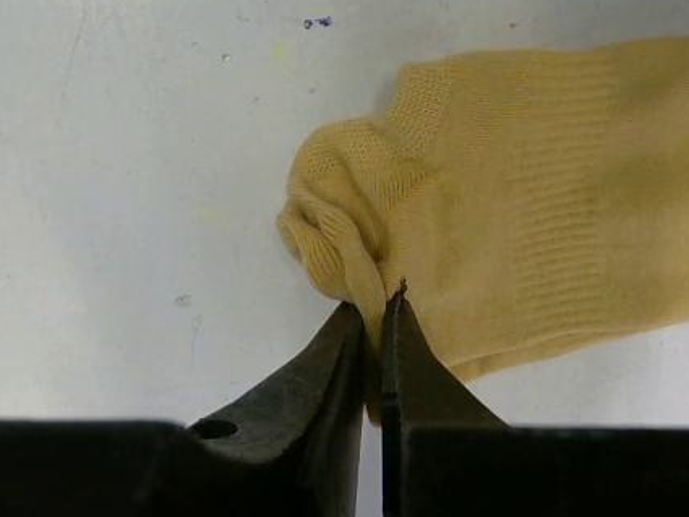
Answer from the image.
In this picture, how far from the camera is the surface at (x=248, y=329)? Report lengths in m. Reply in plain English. Close to 0.167 m.
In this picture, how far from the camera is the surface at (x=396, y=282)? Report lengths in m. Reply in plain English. Close to 0.147 m.
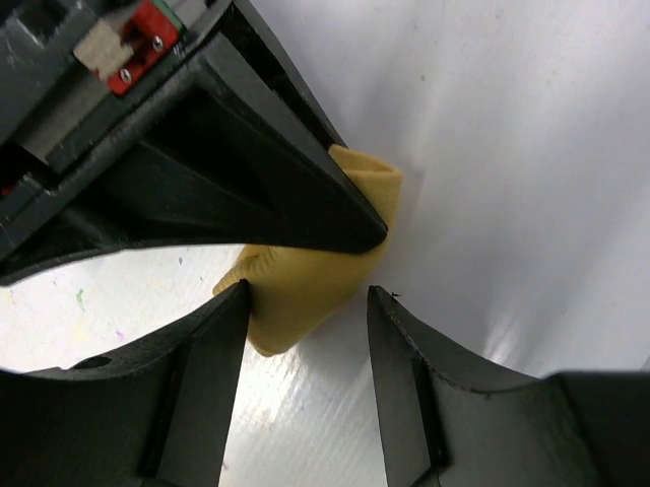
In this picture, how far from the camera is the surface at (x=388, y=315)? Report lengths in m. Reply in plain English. Close to 0.111 m.
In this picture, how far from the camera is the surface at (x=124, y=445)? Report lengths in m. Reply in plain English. Close to 0.062 m.
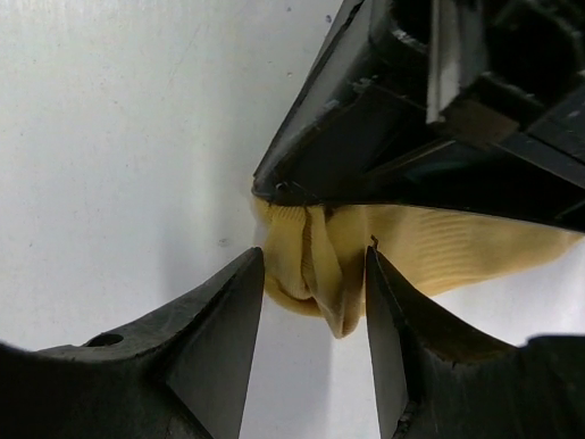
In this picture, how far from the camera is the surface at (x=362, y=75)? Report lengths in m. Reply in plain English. Close to 0.073 m.
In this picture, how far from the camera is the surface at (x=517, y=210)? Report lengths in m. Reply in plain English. Close to 0.105 m.
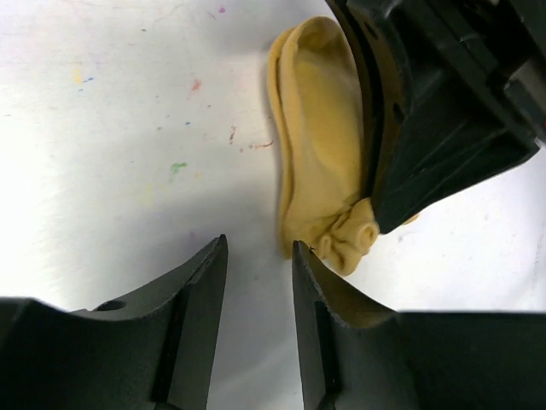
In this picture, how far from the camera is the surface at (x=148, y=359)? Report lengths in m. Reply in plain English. Close to 0.059 m.
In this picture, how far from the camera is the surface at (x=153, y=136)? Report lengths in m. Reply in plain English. Close to 0.142 m.
